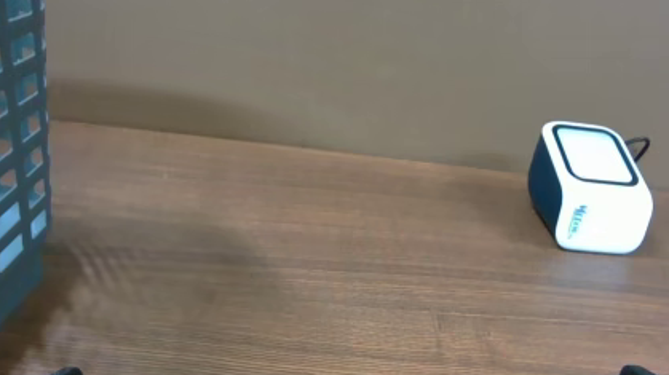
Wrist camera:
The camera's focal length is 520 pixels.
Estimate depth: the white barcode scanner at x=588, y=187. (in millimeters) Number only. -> 473
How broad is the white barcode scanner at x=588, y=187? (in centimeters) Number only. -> 11.2
